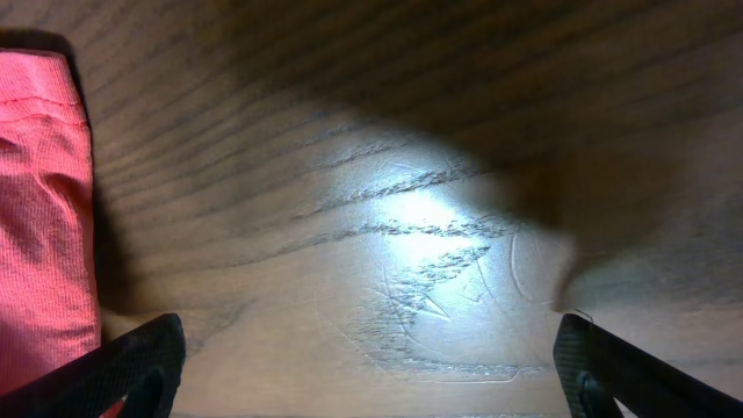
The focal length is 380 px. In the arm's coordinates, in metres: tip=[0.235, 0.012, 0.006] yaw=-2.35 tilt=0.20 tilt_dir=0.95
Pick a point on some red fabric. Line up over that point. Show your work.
Red fabric: at (50, 318)
Spot straight below the gripper: (382, 291)
Offset right in the image ~ -0.100 m
Offset up in the image ~ -0.009 m
Image right, in the arm's axes = (cos(yaw), sin(yaw)) = (cos(-2.35), sin(-2.35)) = (-0.703, -0.711)
Image up, in the arm's axes = (-sin(yaw), cos(yaw)) = (0.711, -0.703)
Move = offset right * image right + offset up * image up = -0.100 * (-0.703, -0.711) + (-0.009) * (0.711, -0.703) = (0.064, 0.077) m
Goal = tip + move = (0.235, 0.012) + (0.064, 0.077) = (0.299, 0.089) m
Length of the move = sqrt(0.064**2 + 0.077**2) = 0.100 m
Already lined up (within 0.02 m)? 0.100 >= 0.02, so no
